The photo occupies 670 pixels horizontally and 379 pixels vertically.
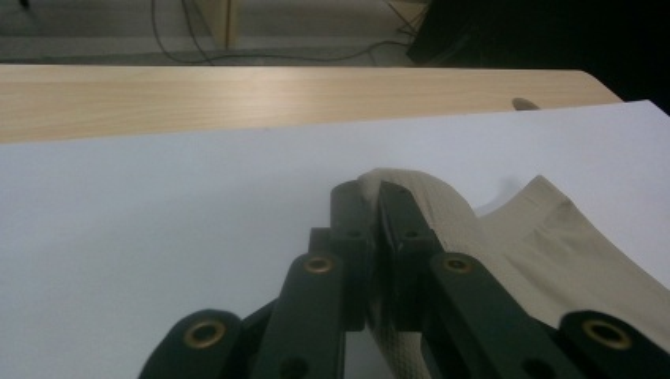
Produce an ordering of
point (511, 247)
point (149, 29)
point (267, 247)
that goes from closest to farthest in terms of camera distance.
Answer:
1. point (267, 247)
2. point (511, 247)
3. point (149, 29)

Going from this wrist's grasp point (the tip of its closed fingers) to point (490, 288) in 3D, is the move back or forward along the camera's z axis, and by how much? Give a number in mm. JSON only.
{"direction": "back", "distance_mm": 50}

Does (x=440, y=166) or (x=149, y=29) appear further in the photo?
(x=149, y=29)

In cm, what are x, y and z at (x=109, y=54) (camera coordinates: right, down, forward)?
(-77.6, -46.6, 117.6)

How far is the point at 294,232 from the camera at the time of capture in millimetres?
203

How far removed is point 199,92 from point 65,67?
0.315ft

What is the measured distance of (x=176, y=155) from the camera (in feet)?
0.697

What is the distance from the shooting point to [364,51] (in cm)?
171.1

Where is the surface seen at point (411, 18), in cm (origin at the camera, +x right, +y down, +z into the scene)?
(47.9, -104.8, 208.9)

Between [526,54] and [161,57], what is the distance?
1328 millimetres

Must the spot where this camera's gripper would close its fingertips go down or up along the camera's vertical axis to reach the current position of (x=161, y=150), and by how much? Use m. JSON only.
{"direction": "up", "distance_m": 0.030}

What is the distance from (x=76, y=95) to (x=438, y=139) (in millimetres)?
284

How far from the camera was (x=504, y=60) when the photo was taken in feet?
4.315

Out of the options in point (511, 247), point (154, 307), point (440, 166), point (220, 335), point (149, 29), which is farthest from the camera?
point (149, 29)

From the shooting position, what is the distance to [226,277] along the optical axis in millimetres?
176

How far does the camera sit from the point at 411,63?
5.787 feet

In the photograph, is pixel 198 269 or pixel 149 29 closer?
pixel 198 269

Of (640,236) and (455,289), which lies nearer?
(455,289)

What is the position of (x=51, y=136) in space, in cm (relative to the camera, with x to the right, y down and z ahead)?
(-18.1, -3.3, 21.7)

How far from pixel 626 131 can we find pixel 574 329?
1.673 ft

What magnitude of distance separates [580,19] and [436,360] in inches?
53.76

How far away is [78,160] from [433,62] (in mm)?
1554

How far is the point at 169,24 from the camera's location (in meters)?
1.376

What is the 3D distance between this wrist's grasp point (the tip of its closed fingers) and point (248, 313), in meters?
0.094

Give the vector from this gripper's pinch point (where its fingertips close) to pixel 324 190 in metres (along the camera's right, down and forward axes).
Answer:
(-0.017, -0.006, 0.117)

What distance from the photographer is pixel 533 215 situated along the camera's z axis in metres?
0.264

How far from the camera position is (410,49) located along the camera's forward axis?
1.603 m
